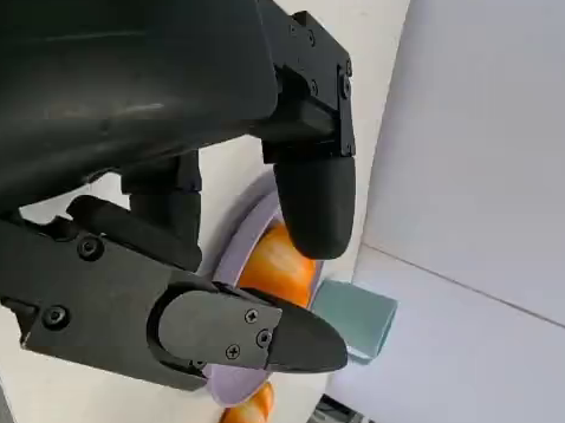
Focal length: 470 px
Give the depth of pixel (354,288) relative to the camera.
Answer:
Roughly 591 mm.
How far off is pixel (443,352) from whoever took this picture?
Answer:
Roughly 711 mm.
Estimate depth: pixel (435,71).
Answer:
Roughly 556 mm.
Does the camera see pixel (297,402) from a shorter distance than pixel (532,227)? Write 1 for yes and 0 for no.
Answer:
0
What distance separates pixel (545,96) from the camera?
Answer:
Roughly 498 mm.
